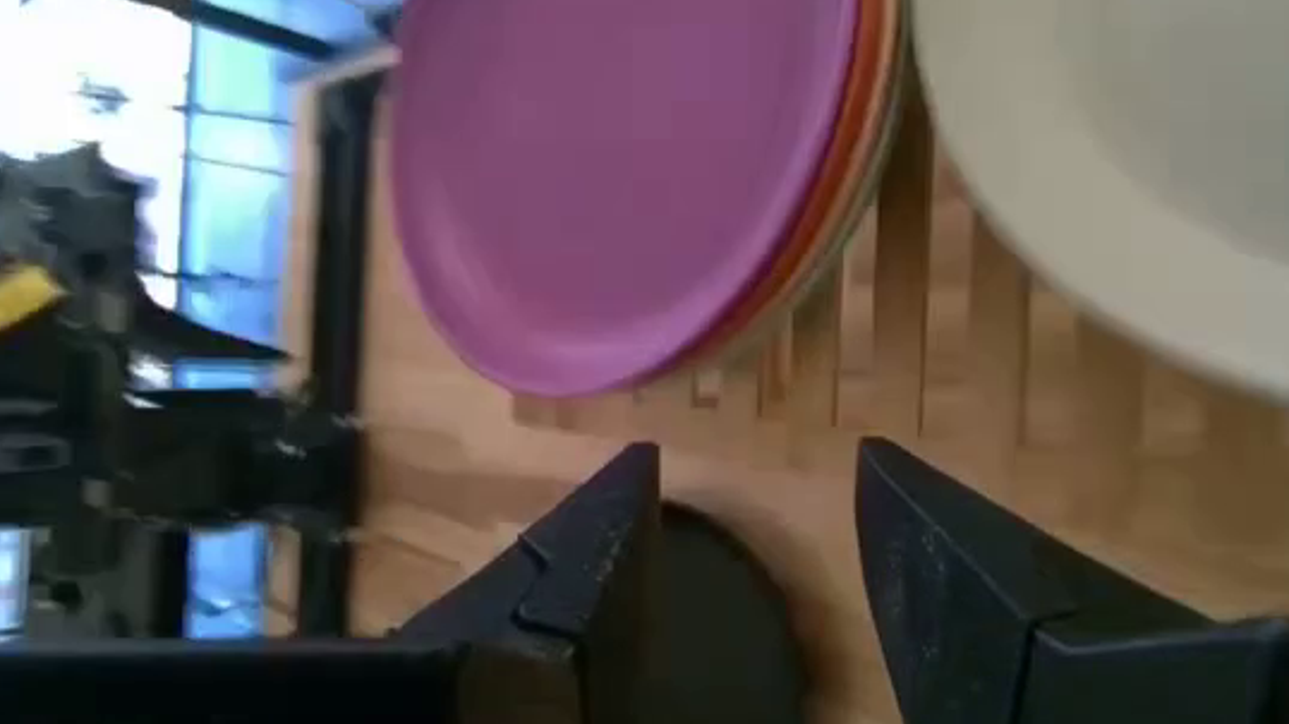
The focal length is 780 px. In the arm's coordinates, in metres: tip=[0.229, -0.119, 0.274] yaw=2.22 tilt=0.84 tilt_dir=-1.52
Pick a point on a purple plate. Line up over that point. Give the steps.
Purple plate: pixel (626, 37)
Where the gripper would land: (1182, 427)
Error right in the picture ≈ -0.106 m
Error up in the picture ≈ 0.123 m
Picture right, in the arm's axes = (cos(yaw), sin(yaw)) = (cos(2.22), sin(2.22)) = (-0.605, 0.797)
Picture up, in the arm's axes = (-sin(yaw), cos(yaw)) = (-0.797, -0.605)
Move = error right × picture right + error up × picture up = -0.106 × (-0.605, 0.797) + 0.123 × (-0.797, -0.605) = (-0.034, -0.159) m
Goal = tip + move = (0.229, -0.119) + (-0.034, -0.159) = (0.195, -0.278) m
Distance to move = √((-0.034)² + (-0.159)²) = 0.163 m
Lined up before moving (within 0.02 m)? 0.163 ≥ 0.02, so no
